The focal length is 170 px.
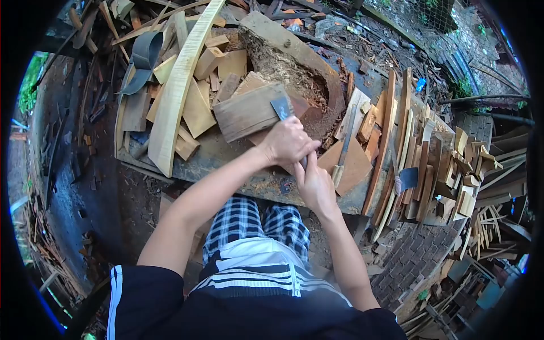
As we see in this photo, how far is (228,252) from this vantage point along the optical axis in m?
0.37

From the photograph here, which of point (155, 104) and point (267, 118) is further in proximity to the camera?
point (155, 104)

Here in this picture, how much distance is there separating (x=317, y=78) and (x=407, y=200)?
27.85 inches

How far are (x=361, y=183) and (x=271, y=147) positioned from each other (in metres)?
0.51

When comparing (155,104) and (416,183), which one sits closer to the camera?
(155,104)

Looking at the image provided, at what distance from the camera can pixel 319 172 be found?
34.9cm

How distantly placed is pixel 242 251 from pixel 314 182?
23.0 centimetres

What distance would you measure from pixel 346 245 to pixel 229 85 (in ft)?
1.66

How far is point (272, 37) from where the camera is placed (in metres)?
0.39

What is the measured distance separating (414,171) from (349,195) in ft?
1.12

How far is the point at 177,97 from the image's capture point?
1.490ft

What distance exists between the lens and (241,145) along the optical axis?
1.972 ft

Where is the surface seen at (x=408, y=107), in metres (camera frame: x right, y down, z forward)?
(0.620, -0.291, 0.584)

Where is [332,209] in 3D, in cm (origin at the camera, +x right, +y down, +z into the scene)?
(11.6, 7.7, 32.3)

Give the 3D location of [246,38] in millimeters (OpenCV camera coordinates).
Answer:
(-83, -401, 411)

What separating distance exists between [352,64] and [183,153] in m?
0.74

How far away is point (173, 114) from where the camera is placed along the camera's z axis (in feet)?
1.54

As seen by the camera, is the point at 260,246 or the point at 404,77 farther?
the point at 404,77

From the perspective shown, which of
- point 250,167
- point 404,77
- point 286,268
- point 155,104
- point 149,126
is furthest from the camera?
point 404,77

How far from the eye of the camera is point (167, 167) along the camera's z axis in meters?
0.52

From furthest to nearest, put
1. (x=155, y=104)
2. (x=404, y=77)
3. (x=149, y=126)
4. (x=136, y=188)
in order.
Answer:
(x=136, y=188) > (x=404, y=77) > (x=149, y=126) > (x=155, y=104)

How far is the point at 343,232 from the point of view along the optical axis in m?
0.31

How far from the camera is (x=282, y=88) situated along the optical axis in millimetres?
390
